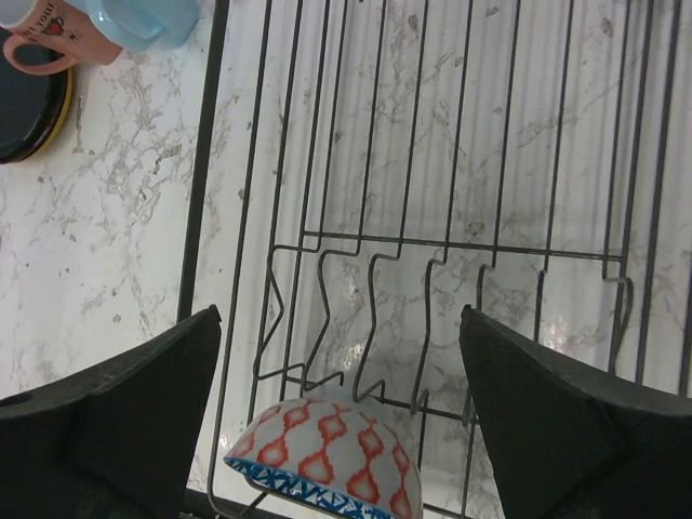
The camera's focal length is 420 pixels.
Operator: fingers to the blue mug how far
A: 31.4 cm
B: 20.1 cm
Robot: A
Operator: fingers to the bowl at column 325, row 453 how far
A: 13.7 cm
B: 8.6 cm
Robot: B
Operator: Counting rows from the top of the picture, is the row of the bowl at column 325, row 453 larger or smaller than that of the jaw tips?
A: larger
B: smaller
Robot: A
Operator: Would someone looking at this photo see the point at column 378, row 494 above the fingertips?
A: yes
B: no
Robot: B
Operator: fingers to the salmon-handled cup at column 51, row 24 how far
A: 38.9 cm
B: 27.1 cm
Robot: A
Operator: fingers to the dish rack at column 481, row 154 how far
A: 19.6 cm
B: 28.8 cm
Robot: A
